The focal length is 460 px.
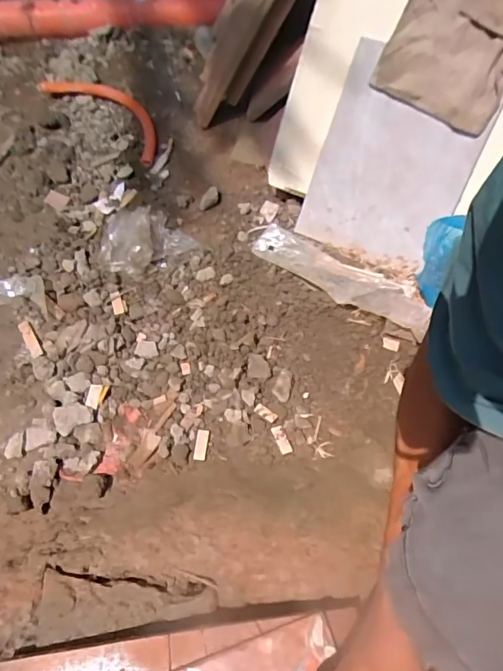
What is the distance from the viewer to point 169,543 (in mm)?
552

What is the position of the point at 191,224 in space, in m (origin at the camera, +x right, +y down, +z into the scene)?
(-0.108, -0.200, 0.831)

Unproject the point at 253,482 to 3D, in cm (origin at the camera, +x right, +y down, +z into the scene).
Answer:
(0.2, 19.2, 60.2)

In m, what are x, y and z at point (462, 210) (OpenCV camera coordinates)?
(0.312, -0.184, 0.677)

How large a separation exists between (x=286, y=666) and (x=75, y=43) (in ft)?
4.116

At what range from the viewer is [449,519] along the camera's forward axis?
0.667 feet

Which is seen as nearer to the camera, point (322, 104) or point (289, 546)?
point (289, 546)

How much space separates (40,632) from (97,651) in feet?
0.294

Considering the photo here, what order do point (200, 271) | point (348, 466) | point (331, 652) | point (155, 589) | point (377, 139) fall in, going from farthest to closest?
point (200, 271)
point (377, 139)
point (348, 466)
point (155, 589)
point (331, 652)

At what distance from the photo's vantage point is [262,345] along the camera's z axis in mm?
701

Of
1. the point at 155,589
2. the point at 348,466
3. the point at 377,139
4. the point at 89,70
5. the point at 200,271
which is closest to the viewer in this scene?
the point at 155,589

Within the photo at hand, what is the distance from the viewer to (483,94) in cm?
59.9

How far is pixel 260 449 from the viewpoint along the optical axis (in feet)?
2.080

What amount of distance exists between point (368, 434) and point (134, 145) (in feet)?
2.416

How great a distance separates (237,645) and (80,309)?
53.9cm

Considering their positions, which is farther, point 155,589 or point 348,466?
point 348,466

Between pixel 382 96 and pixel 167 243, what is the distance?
40.7 cm

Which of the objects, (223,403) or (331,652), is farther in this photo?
(223,403)

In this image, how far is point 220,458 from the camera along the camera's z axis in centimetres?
63.0

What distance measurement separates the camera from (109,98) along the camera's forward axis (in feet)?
3.298

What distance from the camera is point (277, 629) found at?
460mm

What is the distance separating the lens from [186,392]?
681 mm

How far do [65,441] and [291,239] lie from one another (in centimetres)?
47.4
